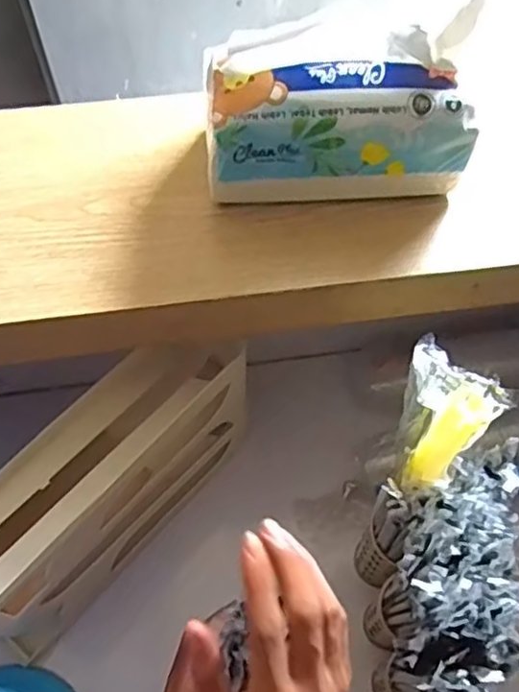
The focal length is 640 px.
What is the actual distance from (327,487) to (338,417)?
7.7 centimetres

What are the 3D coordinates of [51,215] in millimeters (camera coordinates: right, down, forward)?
(-149, -93, 470)

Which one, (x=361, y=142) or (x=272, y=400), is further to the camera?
(x=272, y=400)

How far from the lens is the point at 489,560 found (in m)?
0.416

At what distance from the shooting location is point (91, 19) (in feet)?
4.940

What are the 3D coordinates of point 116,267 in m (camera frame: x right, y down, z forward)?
(-0.098, -0.053, 0.447)

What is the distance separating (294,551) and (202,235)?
0.234 meters

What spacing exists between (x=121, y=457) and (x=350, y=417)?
0.948 feet

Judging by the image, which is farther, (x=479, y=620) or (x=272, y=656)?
(x=479, y=620)

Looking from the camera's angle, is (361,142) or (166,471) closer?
(361,142)

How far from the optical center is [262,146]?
16.95 inches

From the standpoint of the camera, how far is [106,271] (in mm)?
447

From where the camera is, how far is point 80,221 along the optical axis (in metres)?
0.468

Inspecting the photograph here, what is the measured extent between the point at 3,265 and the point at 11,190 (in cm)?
6.8

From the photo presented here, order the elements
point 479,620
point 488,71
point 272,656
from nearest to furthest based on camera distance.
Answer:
1. point 272,656
2. point 479,620
3. point 488,71

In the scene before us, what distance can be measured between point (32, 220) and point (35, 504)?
0.209 m

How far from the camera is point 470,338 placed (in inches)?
27.48

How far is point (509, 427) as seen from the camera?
0.624 m

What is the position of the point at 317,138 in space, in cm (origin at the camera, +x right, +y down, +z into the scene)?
(3.7, -13.3, 42.6)

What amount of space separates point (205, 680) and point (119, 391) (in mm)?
250

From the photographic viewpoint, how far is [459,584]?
413 millimetres

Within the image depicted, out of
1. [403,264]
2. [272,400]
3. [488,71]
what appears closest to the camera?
[403,264]

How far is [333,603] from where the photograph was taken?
1.148 feet
